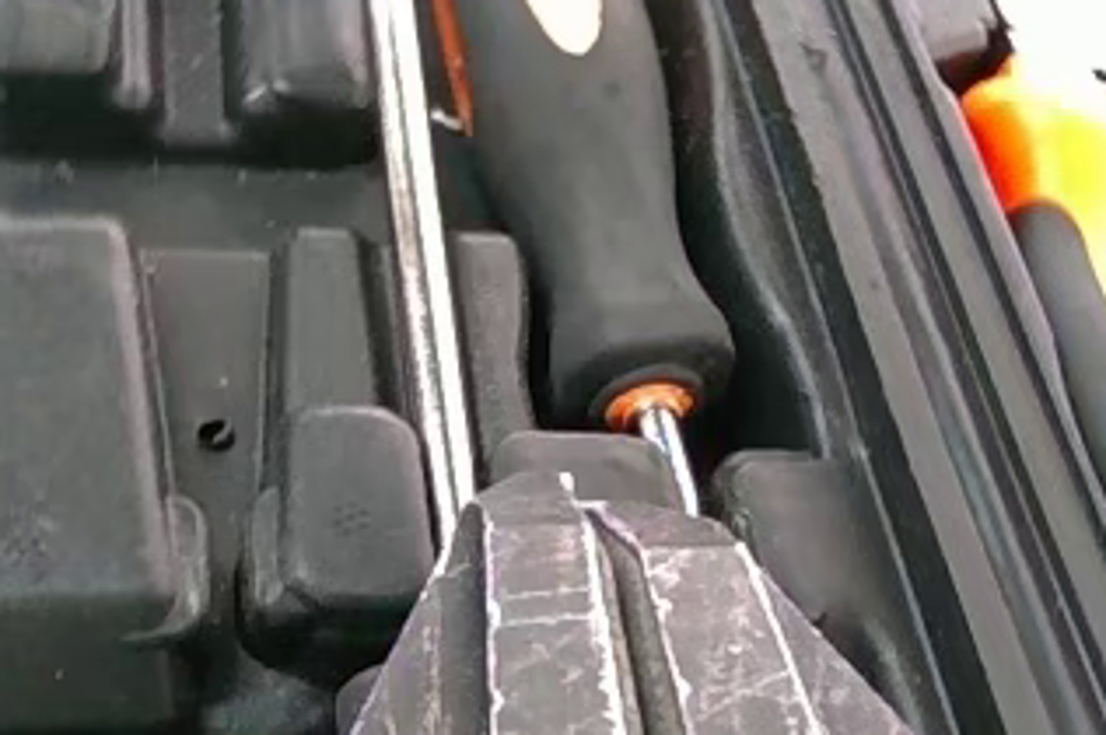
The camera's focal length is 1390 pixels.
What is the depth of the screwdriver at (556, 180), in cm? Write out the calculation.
Physical size: about 2.0 cm
Opposite edges: (490, 198), (670, 151)
Size in pixels = sqrt((670 - 490)^2 + (198 - 151)^2) = 186 px
Depth = focal length * physical size / size in pixels = 1390 * 2.0 / 186 = 14.9 cm
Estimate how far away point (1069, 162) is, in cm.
15.4
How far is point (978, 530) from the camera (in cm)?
12.7
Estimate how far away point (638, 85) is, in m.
0.15
